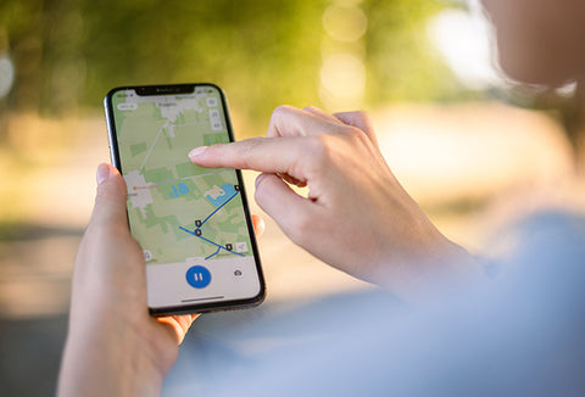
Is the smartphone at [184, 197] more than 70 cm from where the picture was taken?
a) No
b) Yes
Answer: a
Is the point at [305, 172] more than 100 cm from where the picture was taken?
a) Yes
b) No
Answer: b
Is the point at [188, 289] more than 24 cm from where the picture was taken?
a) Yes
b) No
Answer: a
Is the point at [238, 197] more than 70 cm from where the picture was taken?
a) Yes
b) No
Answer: b
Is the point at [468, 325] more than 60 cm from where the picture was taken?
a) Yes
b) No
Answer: b
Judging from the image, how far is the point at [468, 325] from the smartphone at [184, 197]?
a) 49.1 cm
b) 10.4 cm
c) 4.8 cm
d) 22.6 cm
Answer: d
